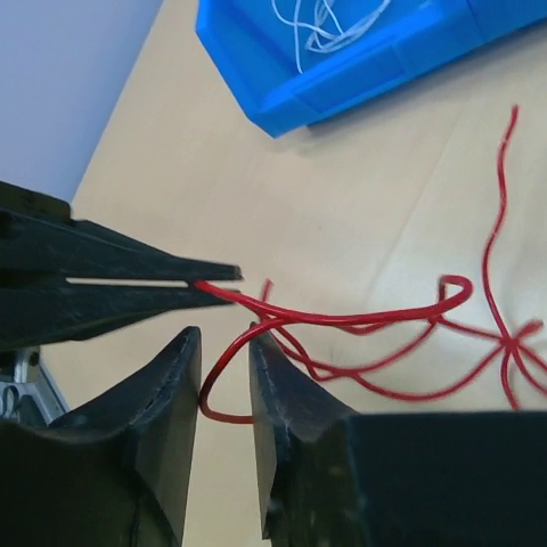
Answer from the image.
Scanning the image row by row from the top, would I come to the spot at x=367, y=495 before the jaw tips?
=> no
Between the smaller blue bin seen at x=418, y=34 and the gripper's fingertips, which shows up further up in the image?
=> the smaller blue bin seen at x=418, y=34
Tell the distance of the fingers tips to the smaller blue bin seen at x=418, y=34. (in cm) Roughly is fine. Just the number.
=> 21
